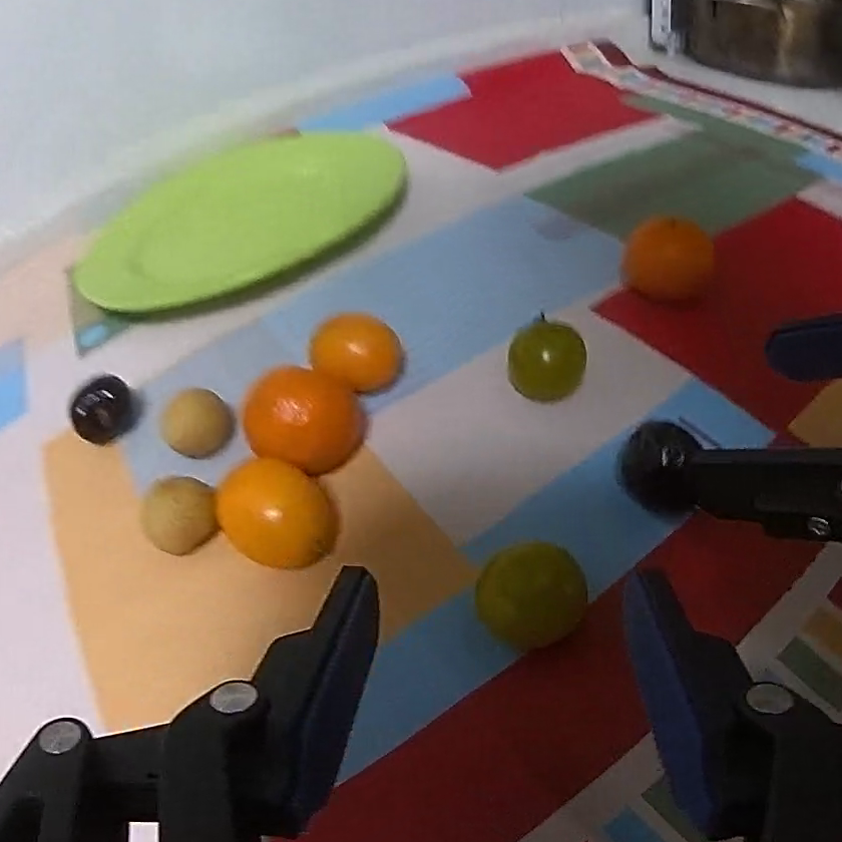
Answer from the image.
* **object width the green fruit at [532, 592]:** 2.8 centimeters
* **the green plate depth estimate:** 35.9 centimeters
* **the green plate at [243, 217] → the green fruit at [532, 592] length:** 32.6 centimeters
